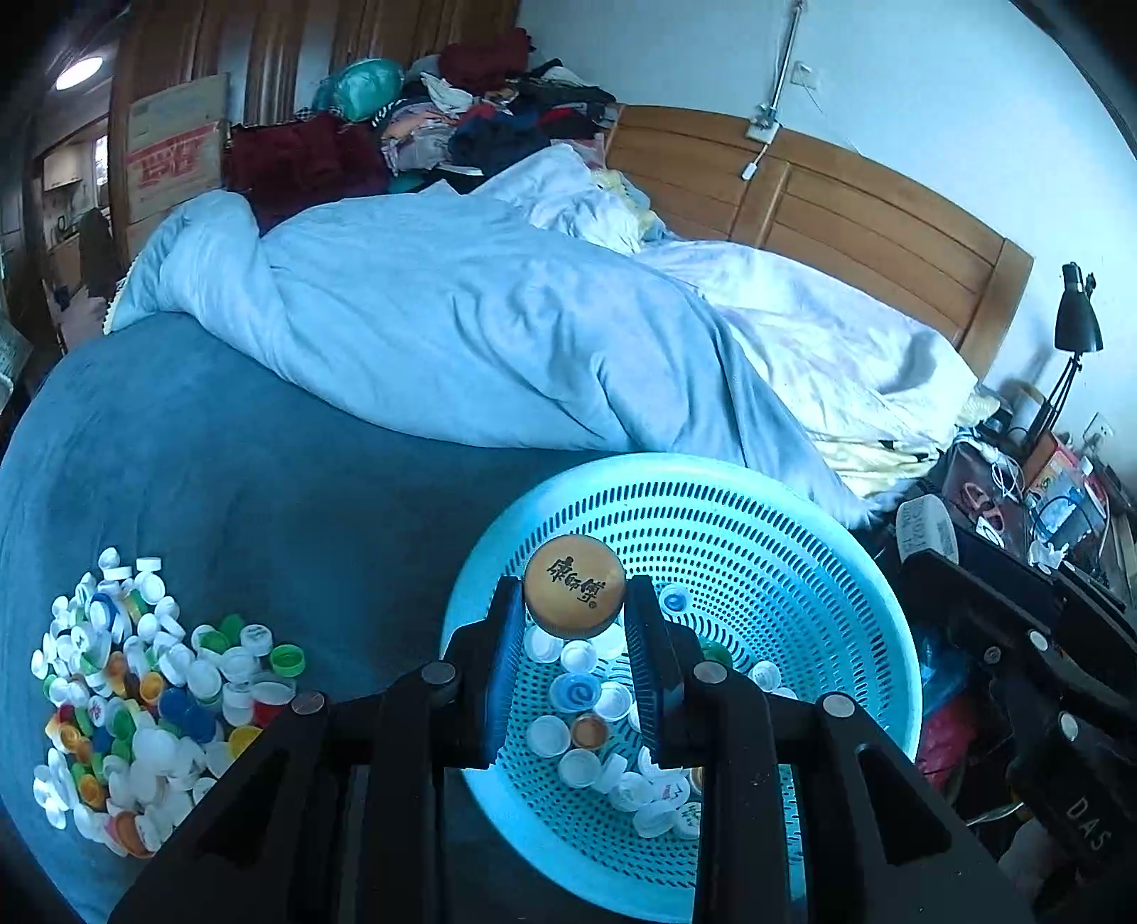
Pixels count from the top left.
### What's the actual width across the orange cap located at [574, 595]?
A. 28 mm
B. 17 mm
A

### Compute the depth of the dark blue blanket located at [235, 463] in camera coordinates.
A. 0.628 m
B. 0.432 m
B

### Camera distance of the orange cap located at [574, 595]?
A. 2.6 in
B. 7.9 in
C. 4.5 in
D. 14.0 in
C

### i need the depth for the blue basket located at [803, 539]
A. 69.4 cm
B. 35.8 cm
B

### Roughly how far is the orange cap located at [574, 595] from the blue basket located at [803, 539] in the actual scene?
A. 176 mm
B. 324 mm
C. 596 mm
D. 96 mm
B

